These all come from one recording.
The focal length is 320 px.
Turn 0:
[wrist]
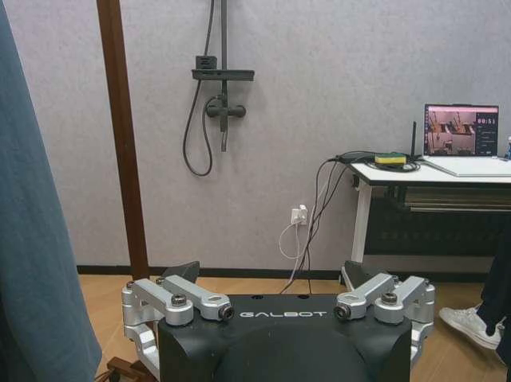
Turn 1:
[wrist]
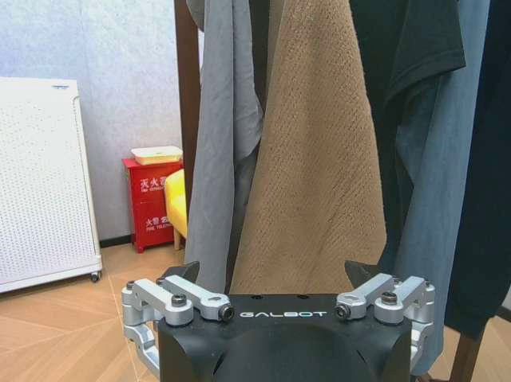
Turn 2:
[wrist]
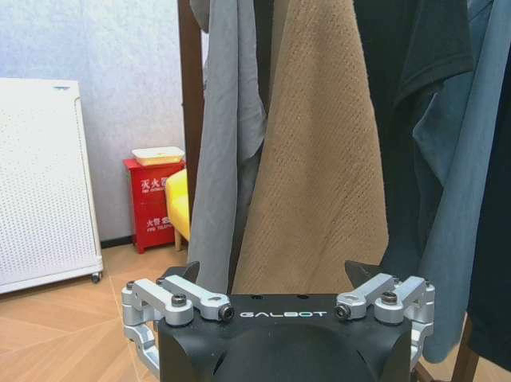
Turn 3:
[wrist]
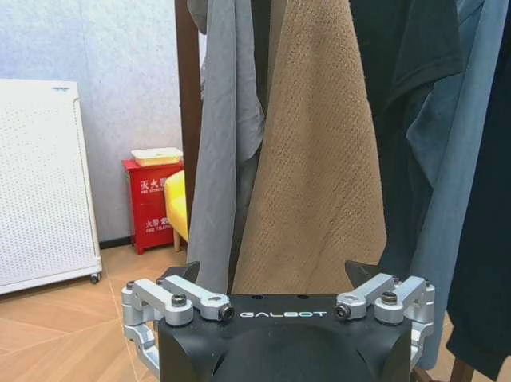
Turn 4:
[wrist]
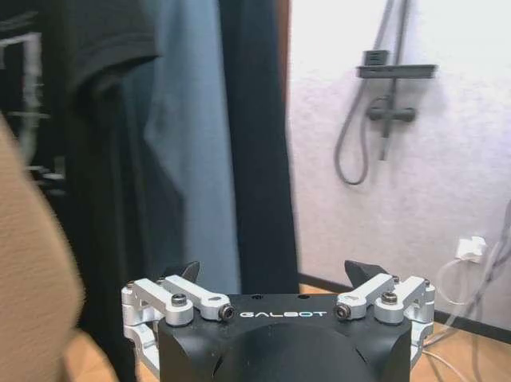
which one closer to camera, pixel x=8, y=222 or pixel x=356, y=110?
pixel x=8, y=222
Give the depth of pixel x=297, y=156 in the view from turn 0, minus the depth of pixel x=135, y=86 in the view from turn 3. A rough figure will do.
-31 centimetres
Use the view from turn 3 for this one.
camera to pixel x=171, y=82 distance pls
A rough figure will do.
203 centimetres
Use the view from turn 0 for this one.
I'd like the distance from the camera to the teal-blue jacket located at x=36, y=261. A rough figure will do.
39 centimetres
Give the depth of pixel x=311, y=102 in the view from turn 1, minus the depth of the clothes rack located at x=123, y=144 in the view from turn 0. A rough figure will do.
-51 centimetres
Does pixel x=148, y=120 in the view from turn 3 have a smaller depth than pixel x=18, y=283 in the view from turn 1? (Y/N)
N
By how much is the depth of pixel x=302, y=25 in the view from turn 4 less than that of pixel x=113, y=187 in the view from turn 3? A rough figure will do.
59 centimetres
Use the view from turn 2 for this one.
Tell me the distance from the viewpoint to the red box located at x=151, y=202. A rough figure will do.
194 centimetres
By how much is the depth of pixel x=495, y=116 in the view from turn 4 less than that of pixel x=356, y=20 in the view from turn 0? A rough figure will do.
25 centimetres
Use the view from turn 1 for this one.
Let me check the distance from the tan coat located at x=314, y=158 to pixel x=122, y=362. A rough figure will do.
118 centimetres
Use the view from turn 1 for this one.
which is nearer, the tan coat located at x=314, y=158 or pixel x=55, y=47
the tan coat located at x=314, y=158
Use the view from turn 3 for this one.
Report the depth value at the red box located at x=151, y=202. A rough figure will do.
194 centimetres
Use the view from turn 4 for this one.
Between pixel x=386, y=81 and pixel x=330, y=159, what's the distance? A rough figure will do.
41 centimetres
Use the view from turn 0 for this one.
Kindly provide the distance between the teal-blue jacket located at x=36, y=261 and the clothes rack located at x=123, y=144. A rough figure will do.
49 centimetres
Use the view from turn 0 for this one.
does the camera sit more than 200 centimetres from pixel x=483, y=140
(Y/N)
N
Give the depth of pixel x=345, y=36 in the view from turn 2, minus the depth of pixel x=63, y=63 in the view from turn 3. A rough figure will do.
-142 centimetres
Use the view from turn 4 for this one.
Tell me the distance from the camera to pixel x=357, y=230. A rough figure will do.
154 centimetres
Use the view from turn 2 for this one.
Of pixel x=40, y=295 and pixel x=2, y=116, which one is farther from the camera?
pixel x=40, y=295
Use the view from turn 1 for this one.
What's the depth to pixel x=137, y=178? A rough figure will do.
185 centimetres
